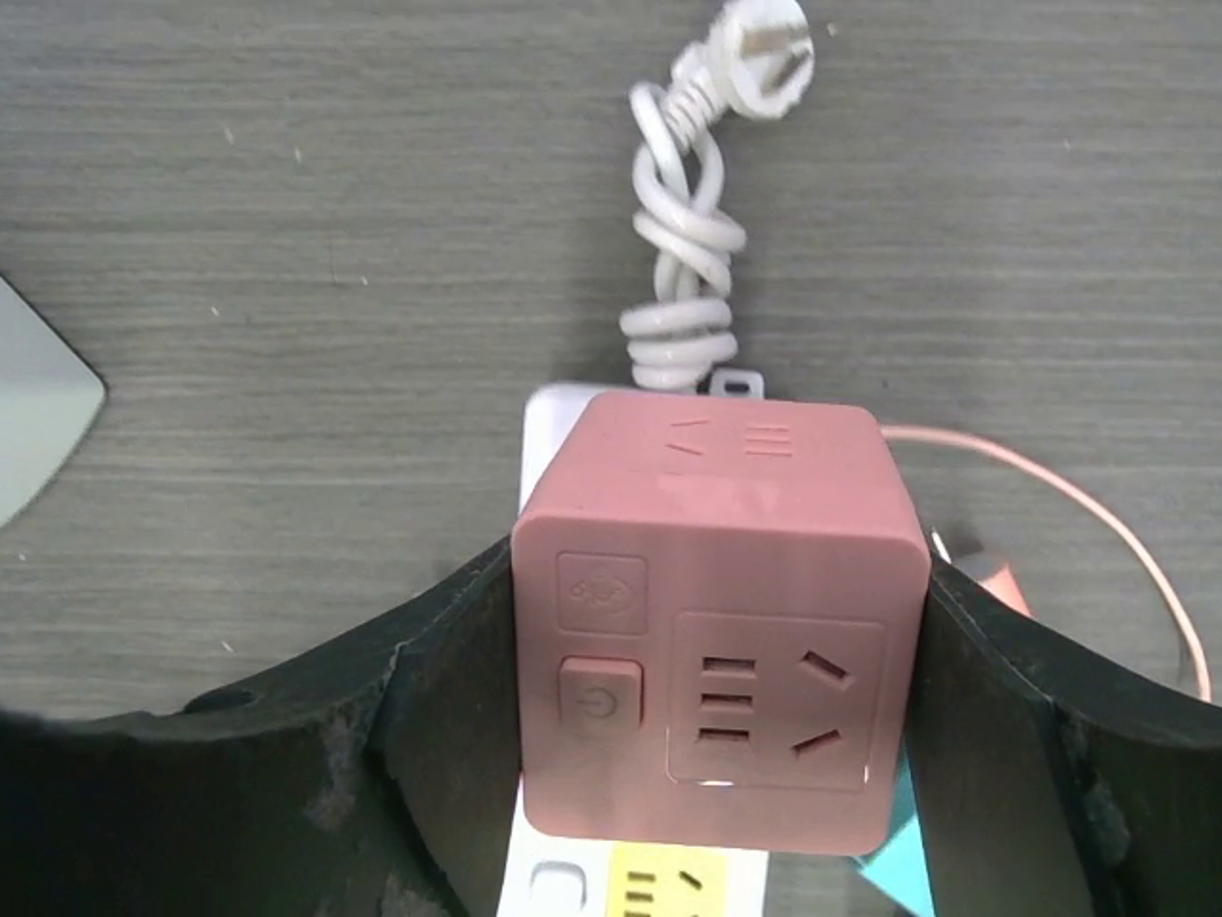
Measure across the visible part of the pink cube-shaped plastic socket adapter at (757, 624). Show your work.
Real size ≈ 5.6 cm
Edge pixels: (515, 609), (917, 635)
Size in pixels = sqrt((917 - 515)^2 + (635 - 609)^2) = 403 px
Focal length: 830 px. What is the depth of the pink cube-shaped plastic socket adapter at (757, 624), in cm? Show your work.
Depth = focal length * real size / size in pixels = 830 * 5.6 / 403 = 11.5 cm
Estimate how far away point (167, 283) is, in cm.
24.8
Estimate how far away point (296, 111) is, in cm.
24.2
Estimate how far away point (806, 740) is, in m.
0.12
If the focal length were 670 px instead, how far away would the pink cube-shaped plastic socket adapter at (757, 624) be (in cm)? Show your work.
Depth = focal length * real size / size in pixels = 670 * 5.6 / 403 = 9.3 cm
